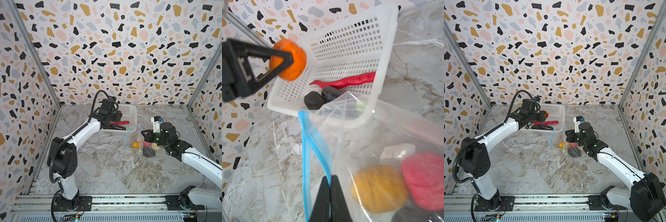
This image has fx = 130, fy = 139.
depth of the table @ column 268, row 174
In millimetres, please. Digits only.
433
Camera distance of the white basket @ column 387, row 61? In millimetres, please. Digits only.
215
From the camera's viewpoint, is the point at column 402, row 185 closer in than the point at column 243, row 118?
yes
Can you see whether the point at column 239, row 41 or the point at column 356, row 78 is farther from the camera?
point at column 356, row 78
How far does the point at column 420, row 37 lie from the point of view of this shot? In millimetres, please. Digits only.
313
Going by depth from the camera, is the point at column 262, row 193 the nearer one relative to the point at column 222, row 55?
no
